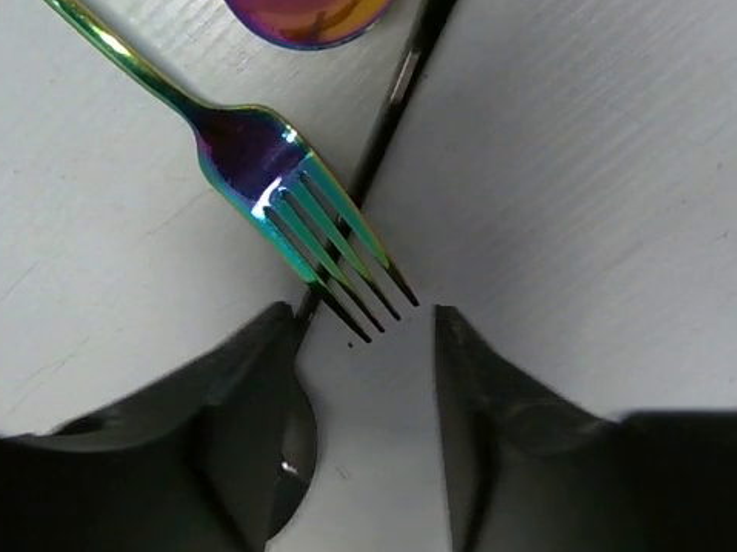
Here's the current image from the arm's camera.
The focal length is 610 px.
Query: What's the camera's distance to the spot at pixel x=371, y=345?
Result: 16.3 centimeters
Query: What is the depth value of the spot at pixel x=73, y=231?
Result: 14.8 centimeters
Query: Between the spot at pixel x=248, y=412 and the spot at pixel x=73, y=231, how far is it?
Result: 8.0 centimeters
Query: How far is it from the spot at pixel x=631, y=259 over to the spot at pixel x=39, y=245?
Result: 14.8 centimeters
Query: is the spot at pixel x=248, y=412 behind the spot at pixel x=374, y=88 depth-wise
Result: no
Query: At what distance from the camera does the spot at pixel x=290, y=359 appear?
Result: 13.6 centimeters
